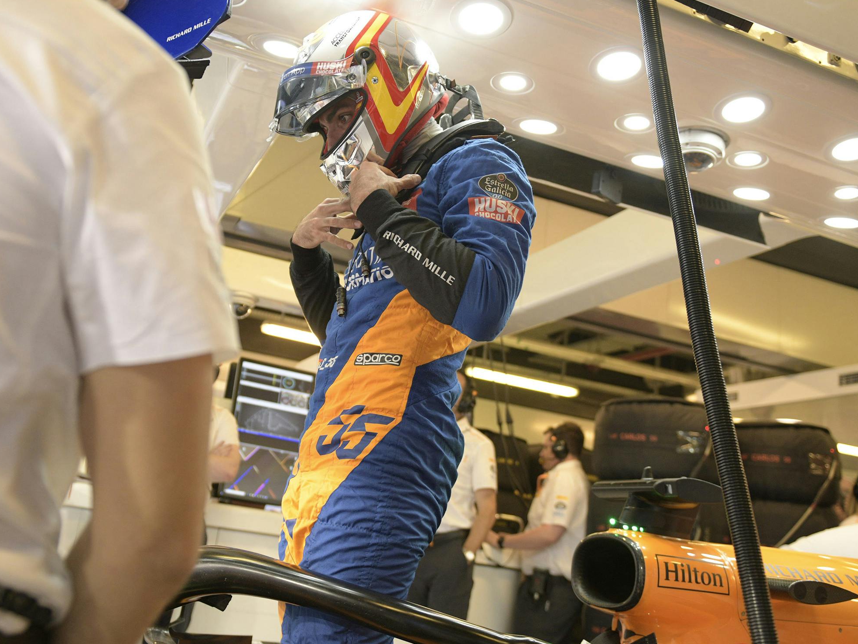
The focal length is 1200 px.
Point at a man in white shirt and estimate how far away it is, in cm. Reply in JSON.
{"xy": [462, 519], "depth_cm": 452.4}
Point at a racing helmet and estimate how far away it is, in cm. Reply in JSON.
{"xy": [360, 91], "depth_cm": 216.5}
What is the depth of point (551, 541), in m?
4.757
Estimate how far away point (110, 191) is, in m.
1.069
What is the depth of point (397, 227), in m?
1.866
